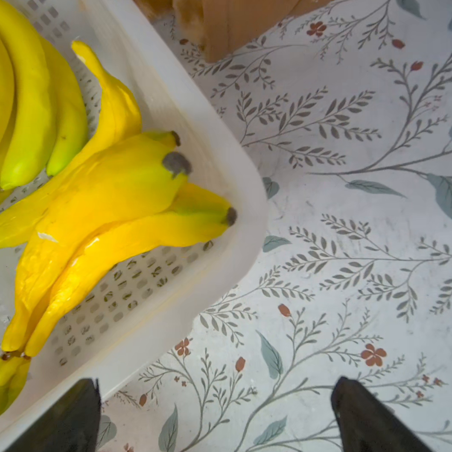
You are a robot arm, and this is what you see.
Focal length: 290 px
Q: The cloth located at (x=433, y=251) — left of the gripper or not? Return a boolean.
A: False
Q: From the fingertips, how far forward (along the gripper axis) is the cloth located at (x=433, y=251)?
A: 4.3 inches more.
